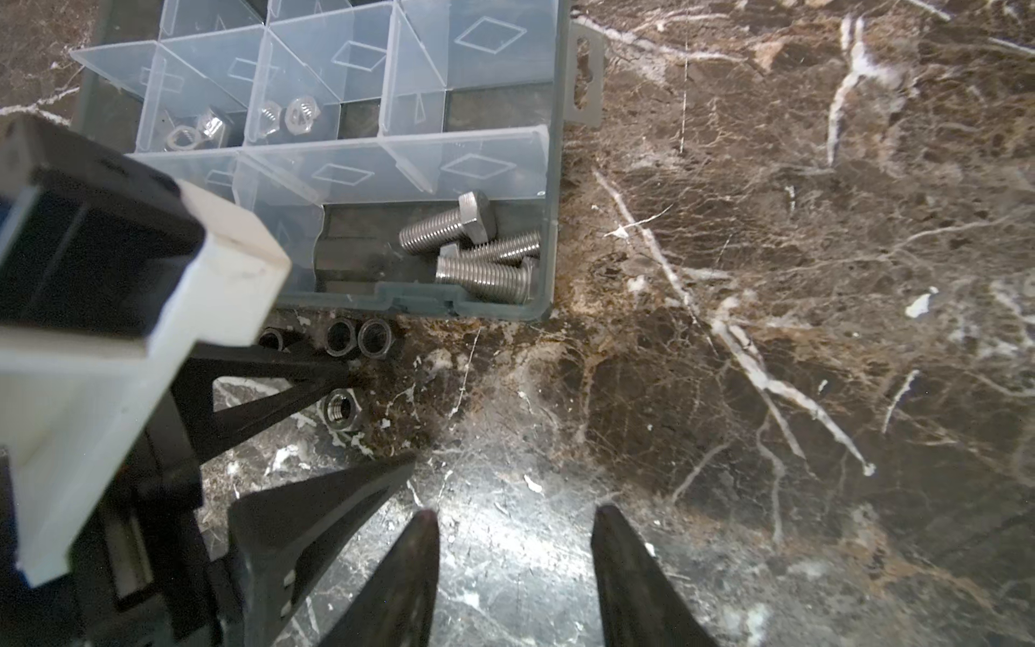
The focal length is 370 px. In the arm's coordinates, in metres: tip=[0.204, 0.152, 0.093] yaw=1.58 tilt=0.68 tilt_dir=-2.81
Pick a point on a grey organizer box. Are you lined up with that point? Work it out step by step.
Grey organizer box: at (553, 224)
Going straight down, the gripper lands at: (557, 461)
Offset right in the image ≈ 0.007 m
Offset up in the image ≈ 0.092 m
Image right, in the arm's axes = (cos(yaw), sin(yaw)) = (cos(1.58), sin(1.58)) = (-0.009, 1.000)
Image up, in the arm's axes = (-sin(yaw), cos(yaw)) = (-1.000, -0.009)
Move = offset right × image right + offset up × image up = 0.007 × (-0.009, 1.000) + 0.092 × (-1.000, -0.009) = (-0.092, 0.006) m
New position = tip + move = (0.204, 0.152) + (-0.092, 0.006) = (0.112, 0.158) m
Distance to move = √((-0.092)² + 0.006²) = 0.092 m
Lined up (within 0.02 m)? 0.092 ≥ 0.02, so no
